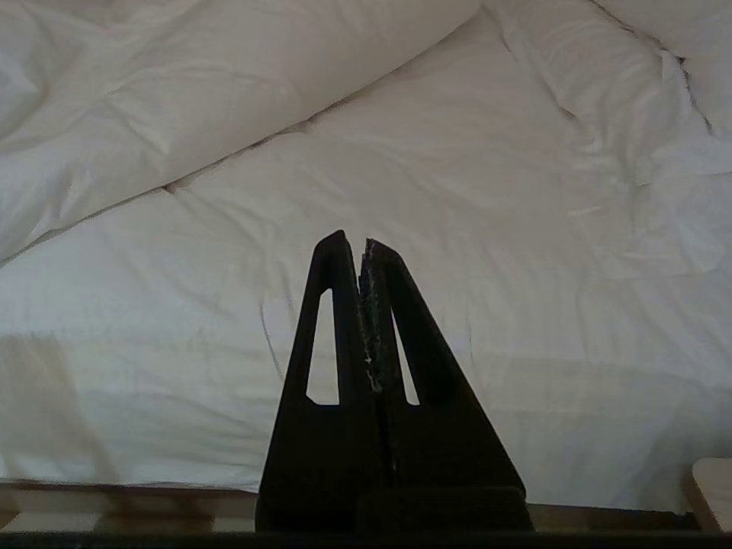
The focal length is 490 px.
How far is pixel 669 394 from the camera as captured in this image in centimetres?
42.7

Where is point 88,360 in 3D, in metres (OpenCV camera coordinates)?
(-0.245, 0.076, 0.414)

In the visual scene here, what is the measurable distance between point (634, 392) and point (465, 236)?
190mm

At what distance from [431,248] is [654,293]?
0.195 meters

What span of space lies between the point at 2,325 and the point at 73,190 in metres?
0.137

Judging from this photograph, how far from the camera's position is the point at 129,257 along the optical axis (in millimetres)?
437

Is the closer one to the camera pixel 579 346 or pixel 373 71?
pixel 579 346

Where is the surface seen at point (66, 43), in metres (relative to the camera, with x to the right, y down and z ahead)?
(-0.385, -0.298, 0.600)

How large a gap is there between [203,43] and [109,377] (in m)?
0.382

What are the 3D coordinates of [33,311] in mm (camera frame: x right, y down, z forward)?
(-294, 33, 410)

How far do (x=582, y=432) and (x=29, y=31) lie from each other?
75.2 centimetres

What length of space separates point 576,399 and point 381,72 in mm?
493

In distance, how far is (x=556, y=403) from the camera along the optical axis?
1.376ft

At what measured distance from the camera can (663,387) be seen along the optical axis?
426mm

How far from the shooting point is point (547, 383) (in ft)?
1.368

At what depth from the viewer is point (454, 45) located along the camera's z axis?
818 millimetres

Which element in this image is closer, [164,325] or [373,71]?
[164,325]

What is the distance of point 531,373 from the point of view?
0.415 metres

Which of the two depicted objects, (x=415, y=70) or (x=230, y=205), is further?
(x=415, y=70)

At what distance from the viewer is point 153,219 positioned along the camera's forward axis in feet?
1.540

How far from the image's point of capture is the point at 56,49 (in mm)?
587
